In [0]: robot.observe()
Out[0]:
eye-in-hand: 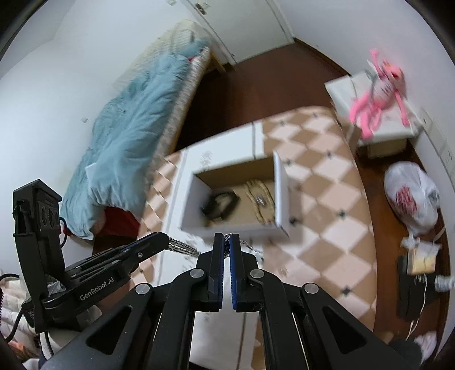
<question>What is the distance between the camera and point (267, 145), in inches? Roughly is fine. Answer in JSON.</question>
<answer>{"answer_in": 15}</answer>
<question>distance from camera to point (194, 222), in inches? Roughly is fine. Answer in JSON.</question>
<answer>{"answer_in": 13}</answer>
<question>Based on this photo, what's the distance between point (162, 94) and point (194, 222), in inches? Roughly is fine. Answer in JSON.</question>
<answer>{"answer_in": 30}</answer>
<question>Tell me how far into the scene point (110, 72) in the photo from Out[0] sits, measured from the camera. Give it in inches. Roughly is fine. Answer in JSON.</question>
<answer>{"answer_in": 68}</answer>
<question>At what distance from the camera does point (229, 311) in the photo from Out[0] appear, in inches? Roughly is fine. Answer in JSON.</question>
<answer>{"answer_in": 10}</answer>
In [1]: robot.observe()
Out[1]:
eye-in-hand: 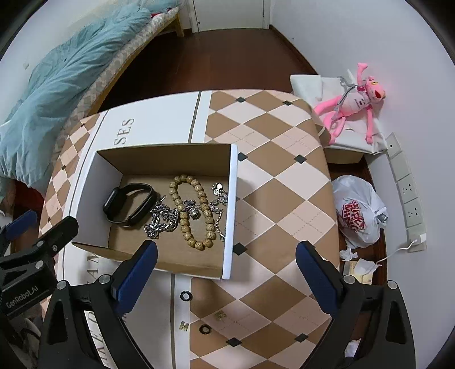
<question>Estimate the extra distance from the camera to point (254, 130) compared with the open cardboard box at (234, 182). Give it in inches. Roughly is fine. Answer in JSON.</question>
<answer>{"answer_in": 4}</answer>
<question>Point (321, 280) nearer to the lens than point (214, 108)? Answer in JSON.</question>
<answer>{"answer": true}</answer>
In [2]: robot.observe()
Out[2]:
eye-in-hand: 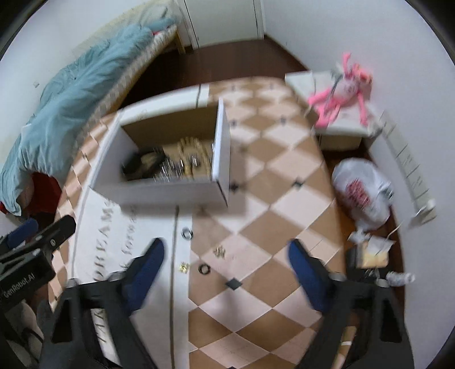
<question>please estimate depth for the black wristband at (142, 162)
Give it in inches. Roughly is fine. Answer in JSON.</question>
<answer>{"answer_in": 11}</answer>
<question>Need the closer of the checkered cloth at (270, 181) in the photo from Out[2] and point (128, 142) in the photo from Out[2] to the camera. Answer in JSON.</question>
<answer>{"answer": "checkered cloth at (270, 181) in the photo from Out[2]"}</answer>
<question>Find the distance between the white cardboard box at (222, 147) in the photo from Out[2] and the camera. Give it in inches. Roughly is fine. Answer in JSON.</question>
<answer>{"answer_in": 7}</answer>
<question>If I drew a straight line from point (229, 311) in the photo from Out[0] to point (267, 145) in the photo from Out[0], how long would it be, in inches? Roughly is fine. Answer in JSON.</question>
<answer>{"answer_in": 14}</answer>
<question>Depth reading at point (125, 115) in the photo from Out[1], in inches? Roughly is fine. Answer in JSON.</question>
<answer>{"answer_in": 11}</answer>
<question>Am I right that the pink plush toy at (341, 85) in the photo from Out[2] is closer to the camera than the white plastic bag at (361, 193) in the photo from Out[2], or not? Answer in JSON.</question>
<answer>{"answer": false}</answer>
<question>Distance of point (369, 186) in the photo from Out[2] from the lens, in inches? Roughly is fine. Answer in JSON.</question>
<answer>{"answer_in": 17}</answer>
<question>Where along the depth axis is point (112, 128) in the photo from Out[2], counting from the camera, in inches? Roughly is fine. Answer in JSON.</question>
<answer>{"answer_in": 14}</answer>
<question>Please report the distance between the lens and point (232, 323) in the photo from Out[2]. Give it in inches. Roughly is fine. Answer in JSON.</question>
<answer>{"answer_in": 6}</answer>
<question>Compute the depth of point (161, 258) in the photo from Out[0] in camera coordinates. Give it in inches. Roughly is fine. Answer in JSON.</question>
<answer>{"answer_in": 15}</answer>
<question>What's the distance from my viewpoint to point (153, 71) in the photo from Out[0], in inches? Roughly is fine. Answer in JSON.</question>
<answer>{"answer_in": 55}</answer>
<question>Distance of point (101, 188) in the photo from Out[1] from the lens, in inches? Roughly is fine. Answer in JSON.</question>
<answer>{"answer_in": 7}</answer>
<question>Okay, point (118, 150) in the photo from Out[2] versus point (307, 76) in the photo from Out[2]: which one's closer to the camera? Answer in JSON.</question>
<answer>{"answer": "point (118, 150) in the photo from Out[2]"}</answer>
